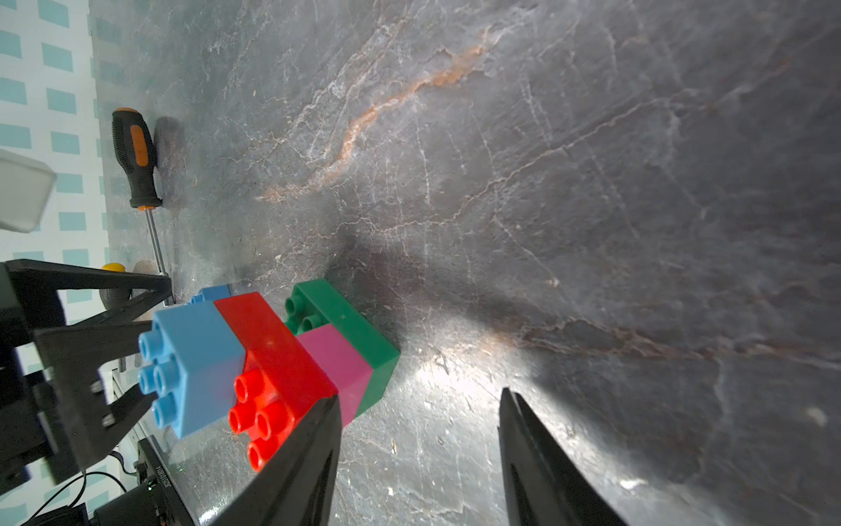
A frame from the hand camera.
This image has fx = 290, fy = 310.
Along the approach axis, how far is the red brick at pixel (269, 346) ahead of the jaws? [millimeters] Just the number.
26

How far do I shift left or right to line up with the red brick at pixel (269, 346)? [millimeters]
left 62

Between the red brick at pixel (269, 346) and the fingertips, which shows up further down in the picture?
the fingertips

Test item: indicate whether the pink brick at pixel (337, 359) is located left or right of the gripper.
left

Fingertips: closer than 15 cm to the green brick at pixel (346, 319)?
yes

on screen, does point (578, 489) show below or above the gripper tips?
below

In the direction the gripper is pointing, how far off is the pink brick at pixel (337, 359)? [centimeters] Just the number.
3.1

